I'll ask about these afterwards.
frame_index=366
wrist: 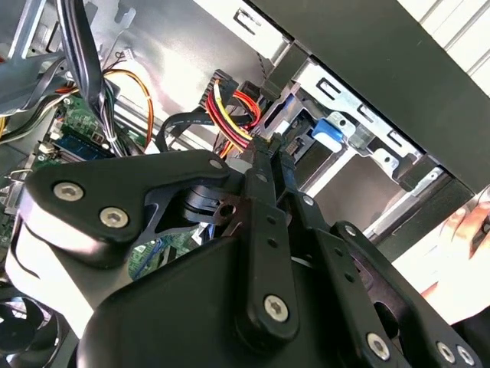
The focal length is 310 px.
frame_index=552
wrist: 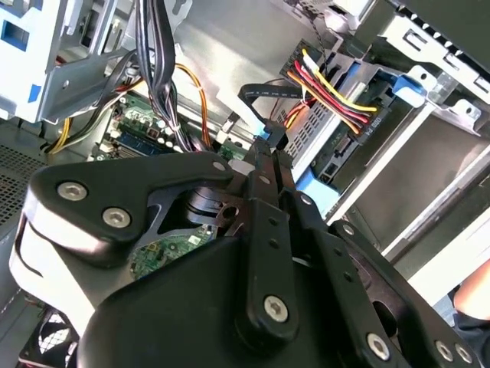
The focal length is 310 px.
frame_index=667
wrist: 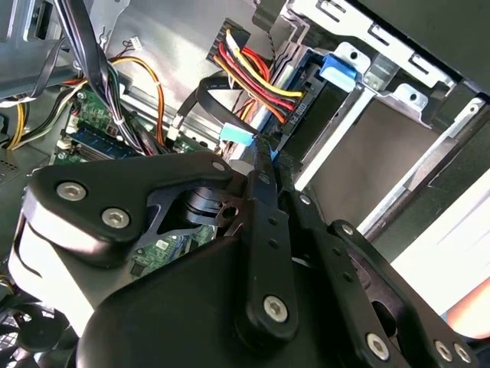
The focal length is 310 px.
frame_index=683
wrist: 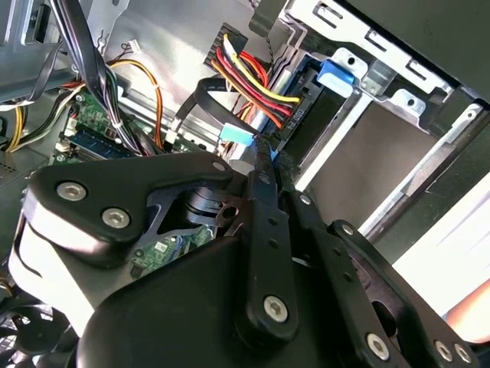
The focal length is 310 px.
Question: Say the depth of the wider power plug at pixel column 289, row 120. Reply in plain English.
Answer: It's 5.7 inches away.

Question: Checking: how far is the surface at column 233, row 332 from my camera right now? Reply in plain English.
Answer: Depth: 2.5 inches.

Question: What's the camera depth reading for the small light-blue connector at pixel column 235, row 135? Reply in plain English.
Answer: 6.3 inches.

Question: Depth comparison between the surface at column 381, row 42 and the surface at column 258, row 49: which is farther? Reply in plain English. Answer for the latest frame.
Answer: The surface at column 258, row 49.

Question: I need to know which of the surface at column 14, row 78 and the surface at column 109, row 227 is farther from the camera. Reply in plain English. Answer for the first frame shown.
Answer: Probably the surface at column 14, row 78.

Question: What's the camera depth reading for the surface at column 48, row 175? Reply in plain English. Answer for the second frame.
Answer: 2.8 inches from the camera.

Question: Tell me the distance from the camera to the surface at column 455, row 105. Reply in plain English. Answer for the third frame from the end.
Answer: 6.6 inches from the camera.

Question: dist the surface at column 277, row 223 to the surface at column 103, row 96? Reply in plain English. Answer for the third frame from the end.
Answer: Around 7.6 inches.

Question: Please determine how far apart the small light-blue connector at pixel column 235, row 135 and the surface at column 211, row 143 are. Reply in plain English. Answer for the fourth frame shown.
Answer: My estimate is 6.3 inches.

